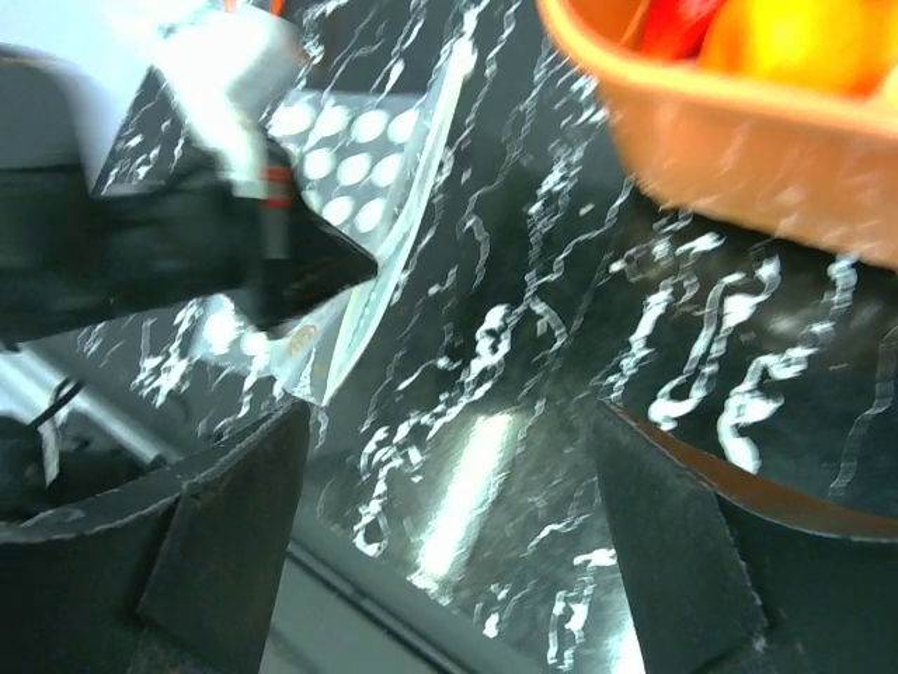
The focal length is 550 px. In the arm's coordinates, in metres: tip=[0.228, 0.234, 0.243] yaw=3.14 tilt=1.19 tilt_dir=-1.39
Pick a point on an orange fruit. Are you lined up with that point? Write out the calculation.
Orange fruit: pixel (818, 45)
Where the gripper would land, going straight down: (597, 462)
Error right in the image ≈ 0.127 m
Error up in the image ≈ 0.157 m
Image right, in the arm's axes = (cos(yaw), sin(yaw)) = (cos(3.14), sin(3.14)) = (-1.000, 0.002)
Image up, in the arm's axes = (-sin(yaw), cos(yaw)) = (-0.002, -1.000)
Move = error right × image right + error up × image up = 0.127 × (-1.000, 0.002) + 0.157 × (-0.002, -1.000) = (-0.127, -0.157) m
Target = tip + move = (0.228, 0.234) + (-0.127, -0.157) = (0.101, 0.077) m
Length of the move = √((-0.127)² + (-0.157)²) = 0.202 m
Lined up (within 0.02 m)? 0.202 ≥ 0.02, so no
